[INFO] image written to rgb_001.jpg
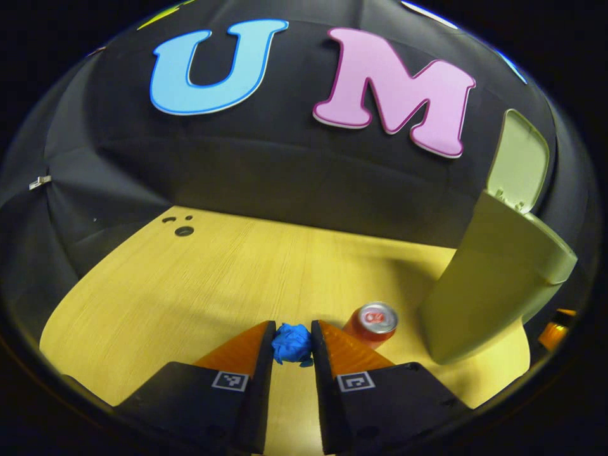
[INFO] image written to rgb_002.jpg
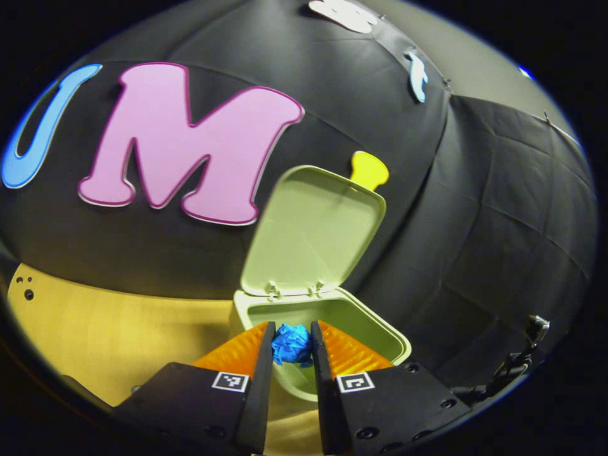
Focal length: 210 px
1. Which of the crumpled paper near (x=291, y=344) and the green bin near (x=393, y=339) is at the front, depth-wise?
the crumpled paper
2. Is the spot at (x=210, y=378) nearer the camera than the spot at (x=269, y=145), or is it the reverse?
the spot at (x=210, y=378)
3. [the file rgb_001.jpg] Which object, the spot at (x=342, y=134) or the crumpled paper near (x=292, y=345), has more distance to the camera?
the spot at (x=342, y=134)
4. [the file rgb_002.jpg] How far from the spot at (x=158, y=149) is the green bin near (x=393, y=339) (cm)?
49.3cm
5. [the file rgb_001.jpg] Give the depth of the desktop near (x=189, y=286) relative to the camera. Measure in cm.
31.8cm
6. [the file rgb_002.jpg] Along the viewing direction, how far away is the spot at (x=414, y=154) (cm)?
56.3cm
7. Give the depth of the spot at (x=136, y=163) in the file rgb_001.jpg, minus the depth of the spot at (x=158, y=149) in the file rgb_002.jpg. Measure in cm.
14.9cm
